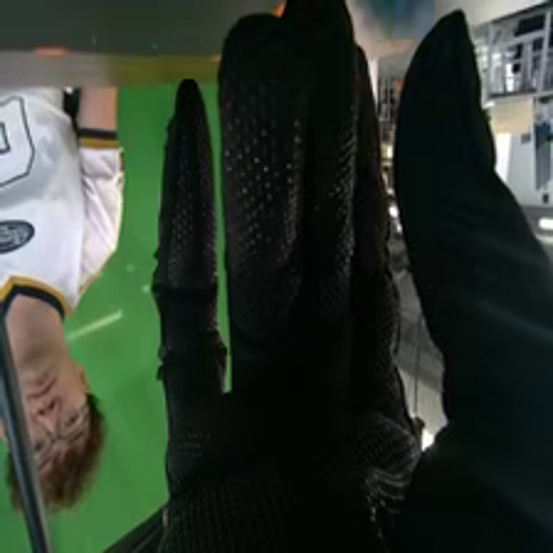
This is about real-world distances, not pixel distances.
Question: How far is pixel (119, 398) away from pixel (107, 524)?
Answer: 12.0 inches.

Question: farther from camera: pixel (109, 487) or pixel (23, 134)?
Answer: Pixel (109, 487).

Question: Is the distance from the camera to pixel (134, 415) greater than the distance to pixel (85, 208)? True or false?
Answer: True.

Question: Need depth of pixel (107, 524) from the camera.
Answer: 46.0 inches.

